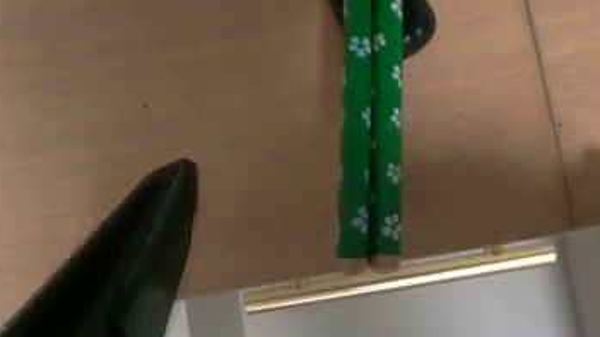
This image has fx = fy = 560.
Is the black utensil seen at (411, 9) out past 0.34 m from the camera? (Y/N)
N

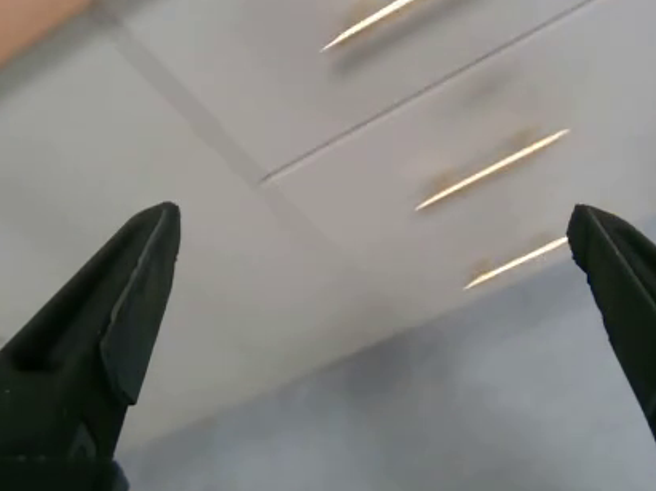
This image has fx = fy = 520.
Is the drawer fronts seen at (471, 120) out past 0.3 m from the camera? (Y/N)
Y

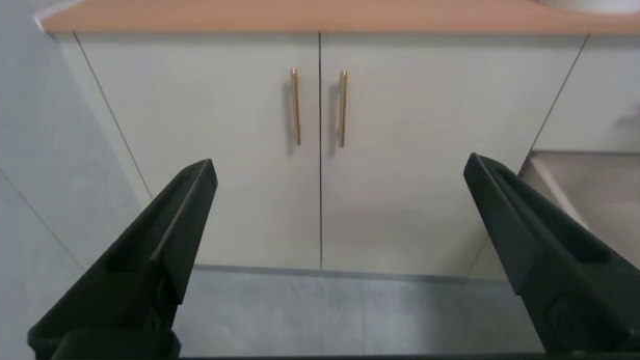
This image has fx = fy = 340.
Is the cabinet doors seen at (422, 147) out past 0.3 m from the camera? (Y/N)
Y

